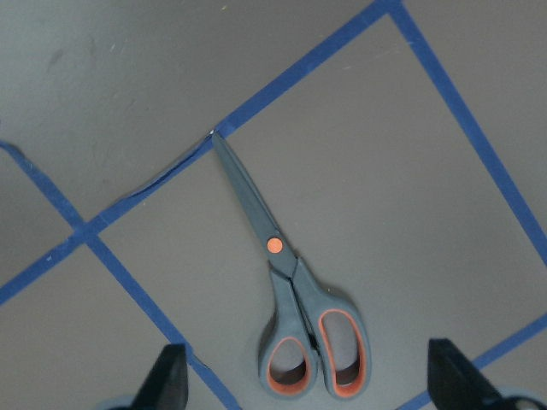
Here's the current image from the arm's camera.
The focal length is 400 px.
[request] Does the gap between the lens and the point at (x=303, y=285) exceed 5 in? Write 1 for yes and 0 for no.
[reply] 1
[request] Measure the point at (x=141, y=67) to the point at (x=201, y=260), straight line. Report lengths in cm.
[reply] Around 12.6 cm.
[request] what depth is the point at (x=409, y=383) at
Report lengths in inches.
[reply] 11.2 in, roughly.
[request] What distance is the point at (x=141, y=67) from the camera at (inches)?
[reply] Depth: 9.5 in.
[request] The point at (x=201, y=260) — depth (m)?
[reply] The camera is 0.265 m from the point at (x=201, y=260).
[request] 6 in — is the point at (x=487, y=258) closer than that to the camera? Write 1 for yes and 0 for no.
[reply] 0
